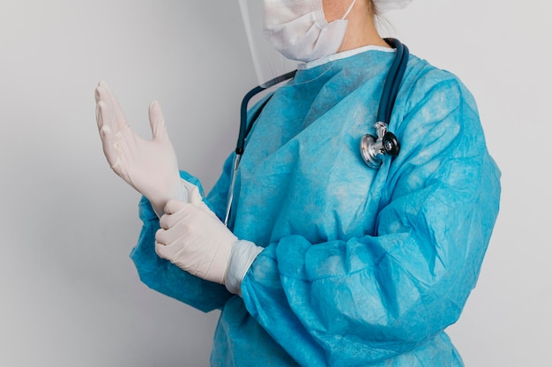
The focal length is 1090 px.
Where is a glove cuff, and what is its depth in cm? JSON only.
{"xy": [240, 264], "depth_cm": 141.6}
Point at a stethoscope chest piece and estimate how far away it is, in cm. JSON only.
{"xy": [378, 146], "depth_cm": 136.9}
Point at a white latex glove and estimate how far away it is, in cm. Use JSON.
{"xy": [141, 153], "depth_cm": 145.2}
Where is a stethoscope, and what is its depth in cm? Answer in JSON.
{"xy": [367, 142], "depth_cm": 138.8}
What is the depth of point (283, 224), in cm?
144.1
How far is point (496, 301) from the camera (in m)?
1.826
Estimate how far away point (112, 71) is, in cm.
187.1
